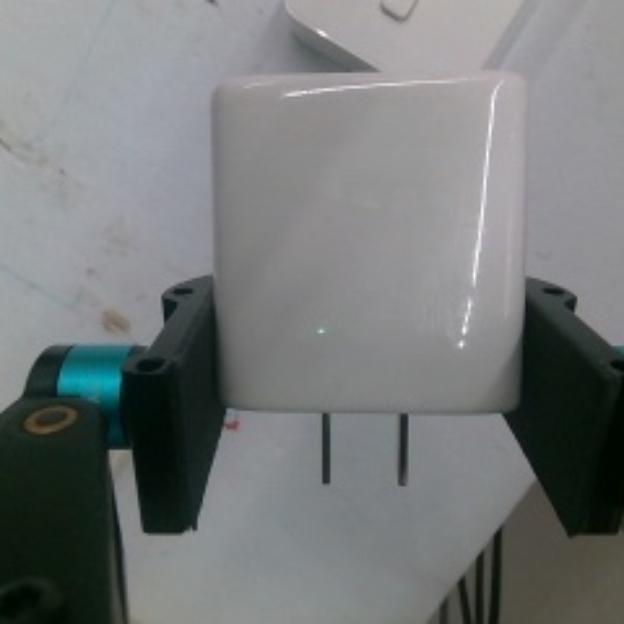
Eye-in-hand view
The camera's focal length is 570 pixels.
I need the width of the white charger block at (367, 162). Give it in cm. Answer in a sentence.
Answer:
A grasp on the white charger block at (367, 162) requires a jaw opening of about 5.0 centimeters.
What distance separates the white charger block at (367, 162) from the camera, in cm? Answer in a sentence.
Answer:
The camera is separated from the white charger block at (367, 162) by 9.0 centimeters.
